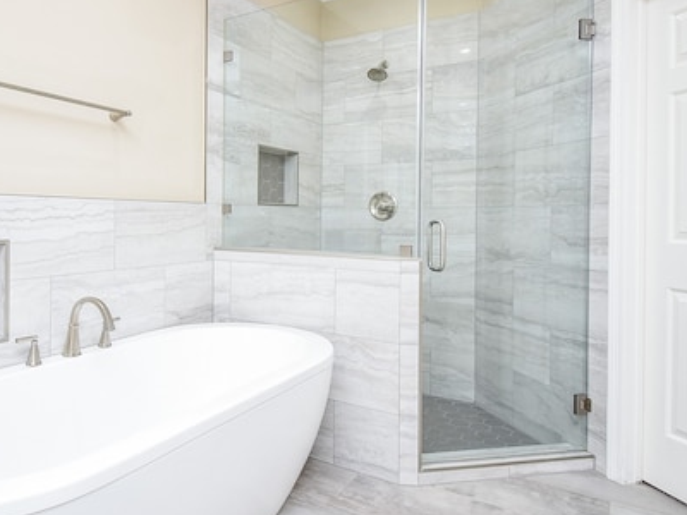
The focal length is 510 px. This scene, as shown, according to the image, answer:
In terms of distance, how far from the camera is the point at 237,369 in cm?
215

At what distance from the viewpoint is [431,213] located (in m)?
2.47

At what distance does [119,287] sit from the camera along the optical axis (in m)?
2.04

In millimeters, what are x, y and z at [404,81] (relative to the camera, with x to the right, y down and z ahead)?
(281, -861, 2523)

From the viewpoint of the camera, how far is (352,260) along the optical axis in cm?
225

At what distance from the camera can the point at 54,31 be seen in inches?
68.7

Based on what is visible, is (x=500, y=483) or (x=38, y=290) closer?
(x=38, y=290)

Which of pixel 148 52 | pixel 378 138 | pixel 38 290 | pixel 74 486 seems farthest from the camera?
pixel 378 138

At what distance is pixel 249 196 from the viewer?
270 centimetres

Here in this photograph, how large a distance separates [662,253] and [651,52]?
2.67 feet

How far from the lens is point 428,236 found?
2429 millimetres

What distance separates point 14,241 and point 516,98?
7.78 ft

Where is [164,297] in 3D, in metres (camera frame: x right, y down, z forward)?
(-0.85, 0.19, 2.28)

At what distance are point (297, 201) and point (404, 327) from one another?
0.96m

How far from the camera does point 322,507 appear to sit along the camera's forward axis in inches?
77.8

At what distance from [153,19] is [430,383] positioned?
2113mm

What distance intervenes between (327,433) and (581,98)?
6.21 feet

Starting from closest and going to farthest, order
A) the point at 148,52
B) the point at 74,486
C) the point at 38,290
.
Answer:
the point at 74,486 < the point at 38,290 < the point at 148,52

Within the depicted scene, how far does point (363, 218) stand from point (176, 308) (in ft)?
3.32

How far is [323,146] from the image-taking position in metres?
2.75

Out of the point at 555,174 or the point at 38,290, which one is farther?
the point at 555,174

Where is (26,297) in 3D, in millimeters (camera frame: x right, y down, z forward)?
(-1147, 148, 1681)

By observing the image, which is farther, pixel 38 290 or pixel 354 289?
pixel 354 289
